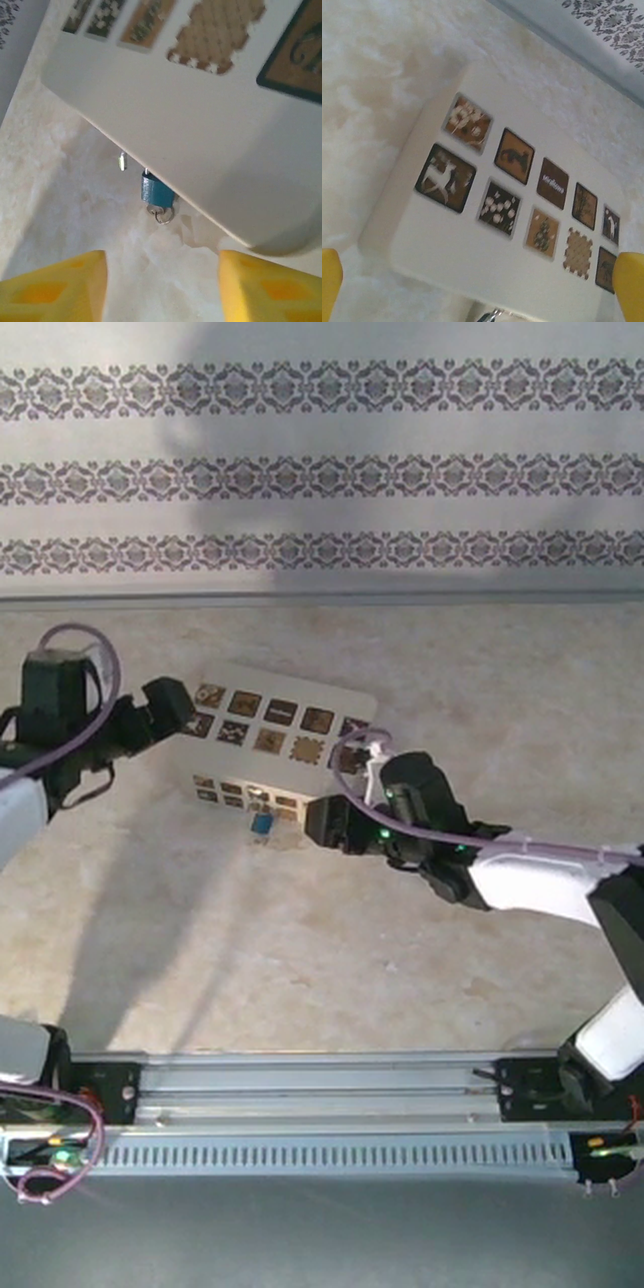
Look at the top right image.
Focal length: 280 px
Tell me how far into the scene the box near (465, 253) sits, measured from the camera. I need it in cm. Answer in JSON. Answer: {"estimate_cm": 18.8}
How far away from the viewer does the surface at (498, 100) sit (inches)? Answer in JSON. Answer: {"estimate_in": 9.4}
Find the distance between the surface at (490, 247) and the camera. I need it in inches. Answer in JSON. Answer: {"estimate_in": 7.9}
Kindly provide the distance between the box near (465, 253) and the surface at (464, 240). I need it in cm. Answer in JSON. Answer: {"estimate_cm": 0.9}
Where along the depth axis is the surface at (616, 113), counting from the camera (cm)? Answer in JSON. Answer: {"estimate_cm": 56.3}
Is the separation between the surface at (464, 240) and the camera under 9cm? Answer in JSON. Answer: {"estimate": false}
